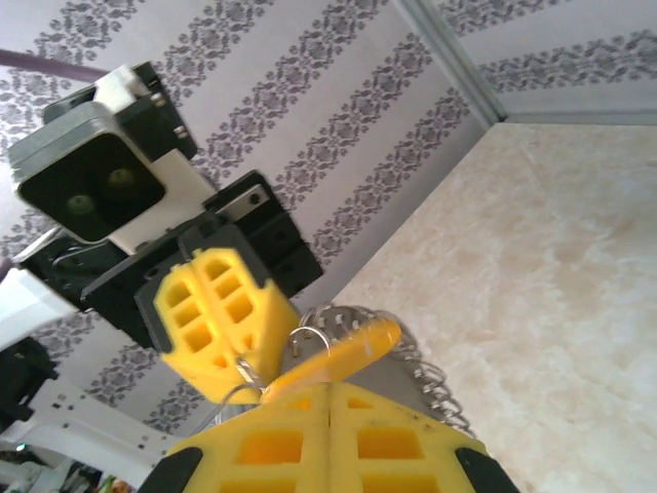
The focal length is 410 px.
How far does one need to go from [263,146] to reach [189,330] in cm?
62.4

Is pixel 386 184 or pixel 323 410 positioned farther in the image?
pixel 386 184

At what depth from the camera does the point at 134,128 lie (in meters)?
0.16

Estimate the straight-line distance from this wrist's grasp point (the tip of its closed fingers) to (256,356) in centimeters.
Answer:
5.4

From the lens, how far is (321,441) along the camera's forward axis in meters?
0.07

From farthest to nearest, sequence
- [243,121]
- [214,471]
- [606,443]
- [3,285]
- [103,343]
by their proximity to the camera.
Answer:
[103,343] → [243,121] → [606,443] → [3,285] → [214,471]

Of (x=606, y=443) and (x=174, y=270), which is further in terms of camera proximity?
(x=606, y=443)

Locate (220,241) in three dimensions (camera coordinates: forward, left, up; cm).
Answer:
(17.7, 4.7, 0.4)

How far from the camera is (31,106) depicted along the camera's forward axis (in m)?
0.62

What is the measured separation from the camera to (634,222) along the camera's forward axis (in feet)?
1.45

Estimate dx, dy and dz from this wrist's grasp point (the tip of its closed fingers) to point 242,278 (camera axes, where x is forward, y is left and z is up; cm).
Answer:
(6.9, 3.5, 2.4)

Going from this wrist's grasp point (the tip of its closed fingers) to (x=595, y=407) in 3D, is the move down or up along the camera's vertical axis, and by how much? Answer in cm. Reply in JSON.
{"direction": "down", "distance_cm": 10.4}

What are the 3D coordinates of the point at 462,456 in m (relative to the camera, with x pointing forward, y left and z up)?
(0.061, -0.020, -0.031)

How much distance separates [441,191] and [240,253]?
0.66 metres

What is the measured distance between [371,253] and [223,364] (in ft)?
2.37

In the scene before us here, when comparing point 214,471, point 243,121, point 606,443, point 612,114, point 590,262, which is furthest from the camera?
point 243,121

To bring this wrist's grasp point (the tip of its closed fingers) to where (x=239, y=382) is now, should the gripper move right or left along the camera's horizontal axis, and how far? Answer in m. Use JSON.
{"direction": "left", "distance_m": 0.032}

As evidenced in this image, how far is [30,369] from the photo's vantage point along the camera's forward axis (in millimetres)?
417

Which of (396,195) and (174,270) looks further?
(396,195)

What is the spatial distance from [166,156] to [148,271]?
54 mm

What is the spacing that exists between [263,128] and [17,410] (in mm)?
537

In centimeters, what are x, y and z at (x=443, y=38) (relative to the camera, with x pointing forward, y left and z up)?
(74.6, -21.5, 39.5)

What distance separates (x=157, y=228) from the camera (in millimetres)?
201

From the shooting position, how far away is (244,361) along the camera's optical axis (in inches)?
5.53

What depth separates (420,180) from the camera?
2.758 ft

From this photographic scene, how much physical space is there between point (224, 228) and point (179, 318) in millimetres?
44

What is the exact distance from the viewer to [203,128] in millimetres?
699
